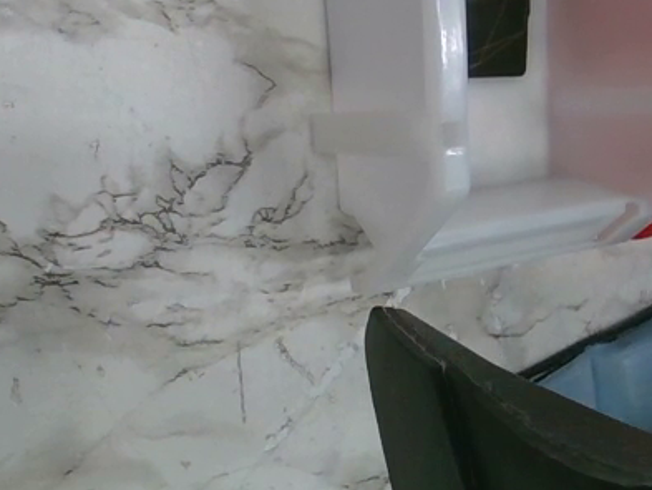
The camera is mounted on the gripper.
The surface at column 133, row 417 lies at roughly 25.4 cm from the camera.
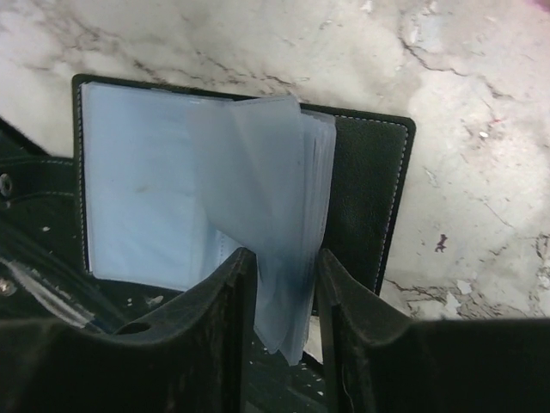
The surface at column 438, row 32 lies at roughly 15.0 cm from the camera.
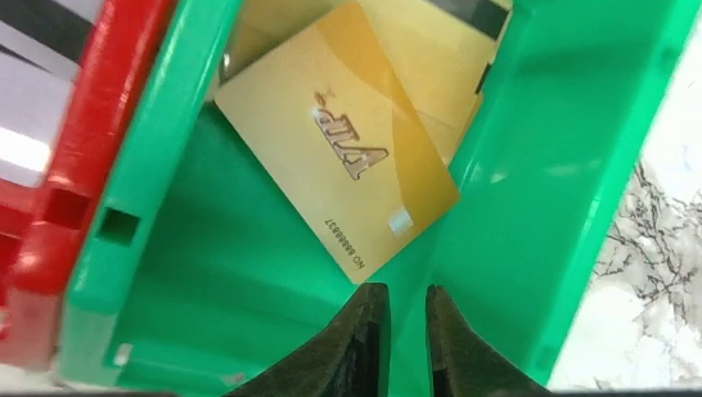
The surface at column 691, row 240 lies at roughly 25.2 cm from the camera.
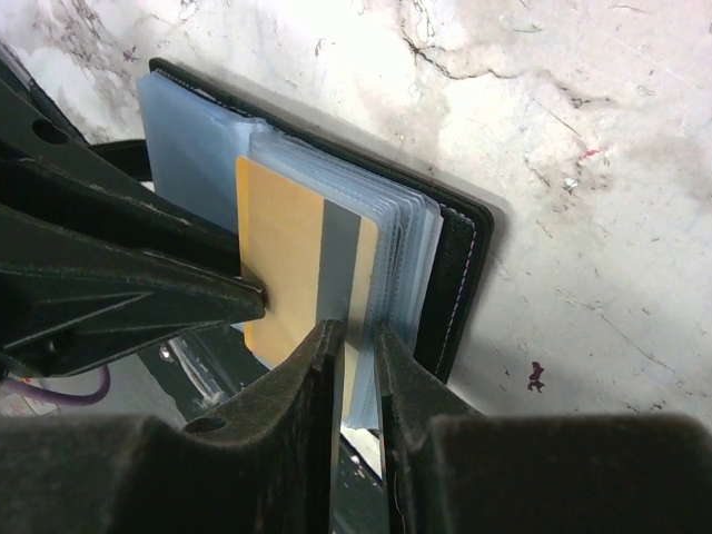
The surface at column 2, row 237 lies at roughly 12.8 cm from the camera.
